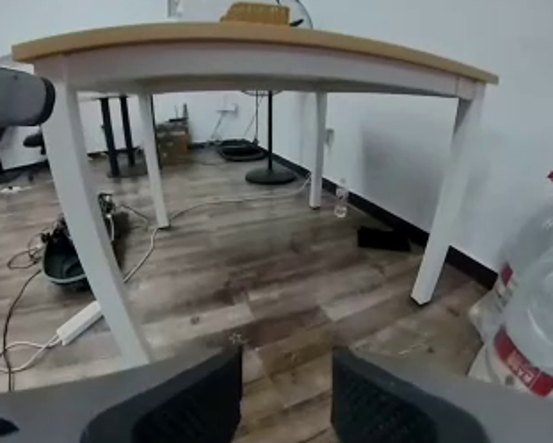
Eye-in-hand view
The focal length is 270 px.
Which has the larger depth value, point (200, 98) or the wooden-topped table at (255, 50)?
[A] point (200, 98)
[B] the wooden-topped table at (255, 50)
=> [A] point (200, 98)
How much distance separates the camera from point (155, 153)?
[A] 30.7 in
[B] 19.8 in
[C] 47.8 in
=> [C] 47.8 in
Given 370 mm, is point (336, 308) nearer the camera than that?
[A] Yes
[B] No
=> [B] No
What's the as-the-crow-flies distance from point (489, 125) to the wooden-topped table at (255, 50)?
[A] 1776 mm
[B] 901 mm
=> [B] 901 mm
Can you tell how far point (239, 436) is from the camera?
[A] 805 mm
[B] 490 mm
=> [B] 490 mm
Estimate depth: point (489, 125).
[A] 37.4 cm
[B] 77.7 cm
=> [B] 77.7 cm
